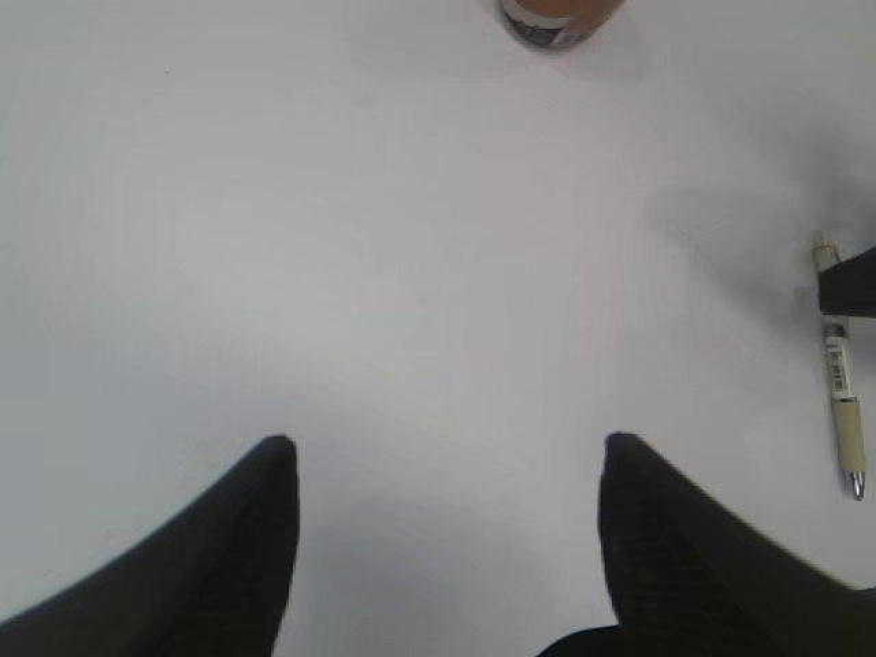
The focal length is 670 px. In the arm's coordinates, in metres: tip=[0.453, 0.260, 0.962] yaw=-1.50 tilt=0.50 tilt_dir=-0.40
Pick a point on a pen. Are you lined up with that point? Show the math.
Pen: pixel (835, 327)
Spot straight below the gripper: (343, 406)
Error right in the picture ~ 0.255 m
Error up in the picture ~ 0.040 m
Picture right, in the arm's axes = (cos(yaw), sin(yaw)) = (cos(-1.50), sin(-1.50)) = (0.071, -0.997)
Picture up, in the arm's axes = (-sin(yaw), cos(yaw)) = (0.997, 0.071)
Move = error right * picture right + error up * picture up = 0.255 * (0.071, -0.997) + 0.040 * (0.997, 0.071) = (0.058, -0.251) m
Target = tip + move = (0.453, 0.260) + (0.058, -0.251) = (0.511, 0.009) m
Distance to move = sqrt(0.058**2 + (-0.251)**2) = 0.258 m
Lined up (within 0.02 m)? 0.258 >= 0.02, so no
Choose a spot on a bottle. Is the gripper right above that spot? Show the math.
Bottle: pixel (549, 23)
Spot straight below the gripper: (343, 406)
Error right in the picture ~ 0.089 m
Error up in the picture ~ 0.176 m
Picture right, in the arm's axes = (cos(yaw), sin(yaw)) = (cos(-1.50), sin(-1.50)) = (0.071, -0.997)
Picture up, in the arm's axes = (-sin(yaw), cos(yaw)) = (0.997, 0.071)
Move = error right * picture right + error up * picture up = 0.089 * (0.071, -0.997) + 0.176 * (0.997, 0.071) = (0.182, -0.076) m
Target = tip + move = (0.453, 0.260) + (0.182, -0.076) = (0.635, 0.184) m
Distance to move = sqrt(0.182**2 + (-0.076)**2) = 0.197 m
Lined up (within 0.02 m)? 0.197 >= 0.02, so no
